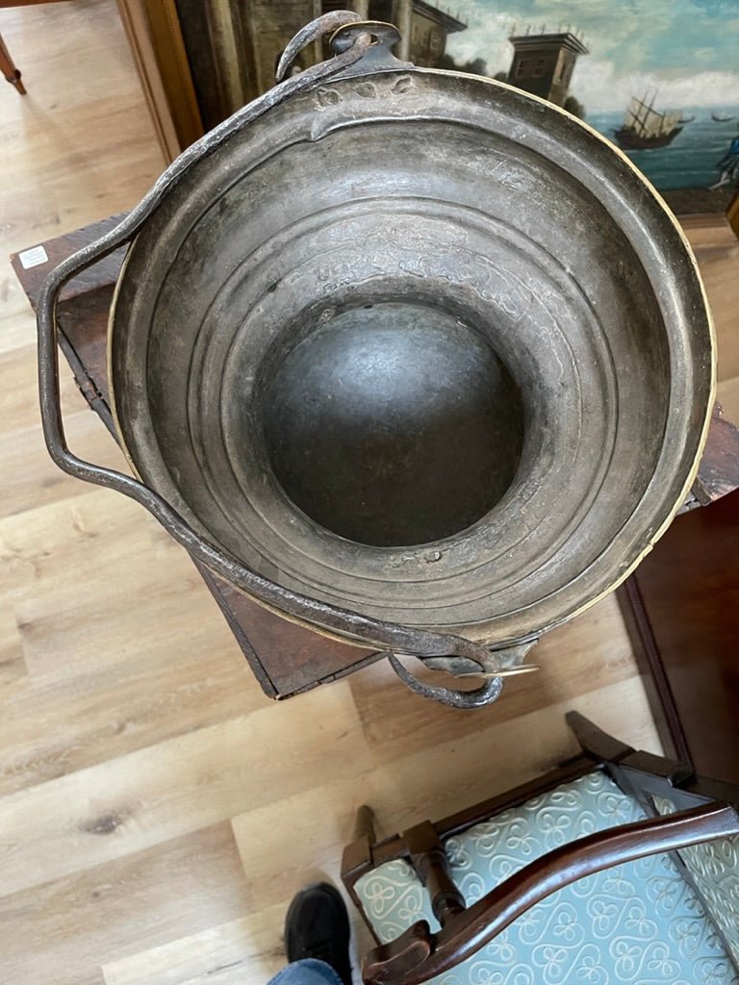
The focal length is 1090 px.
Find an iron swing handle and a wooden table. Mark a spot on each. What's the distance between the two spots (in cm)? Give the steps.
Iron swing handle: pixel (160, 504), depth ~ 58.5 cm
Wooden table: pixel (86, 358), depth ~ 82.5 cm
Gap in the image plane ~ 14.9 cm
Depth gap = 82.5 - 58.5 = 24.0 cm
Distance = sqrt(gap in the image plane**2 + depth gap**2) = sqrt(14.9**2 + 24.0**2) = 28.2 cm
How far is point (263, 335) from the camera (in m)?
0.774
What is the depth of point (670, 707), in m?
1.082
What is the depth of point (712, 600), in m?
0.975
